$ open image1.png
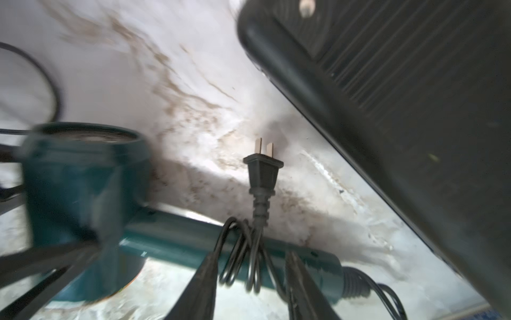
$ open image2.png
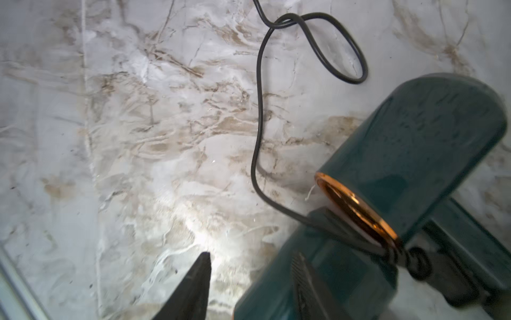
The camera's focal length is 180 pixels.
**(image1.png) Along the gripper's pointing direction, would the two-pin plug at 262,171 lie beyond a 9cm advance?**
no

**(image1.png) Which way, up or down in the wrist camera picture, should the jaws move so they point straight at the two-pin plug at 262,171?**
Move the hand up.

